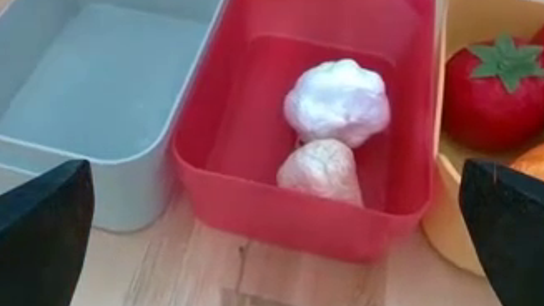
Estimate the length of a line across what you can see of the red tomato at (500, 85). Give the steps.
Real span ~ 6.6 cm
Opposite edges: (500, 39), (500, 150)
Apparent span = 150 - 39 = 111 px
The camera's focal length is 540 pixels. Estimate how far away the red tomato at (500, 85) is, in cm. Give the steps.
Depth = focal length * real span / apparent span = 540 * 6.6 / 111 = 32.1 cm
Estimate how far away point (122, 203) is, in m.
0.269
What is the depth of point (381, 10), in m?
0.372
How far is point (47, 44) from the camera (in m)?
0.386
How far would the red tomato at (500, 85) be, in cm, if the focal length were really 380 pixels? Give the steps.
Depth = focal length * real span / apparent span = 380 * 6.6 / 111 = 22.6 cm
